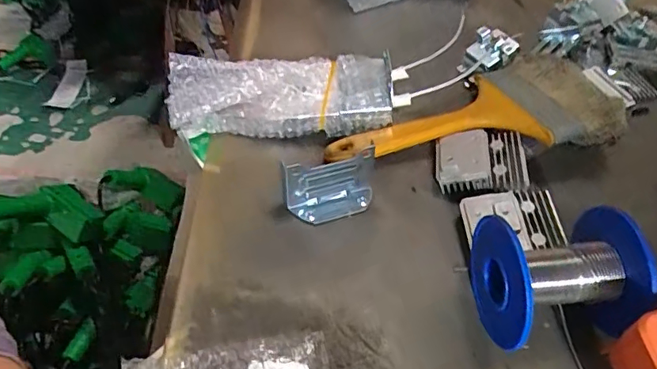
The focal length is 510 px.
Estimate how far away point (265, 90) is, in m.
0.340
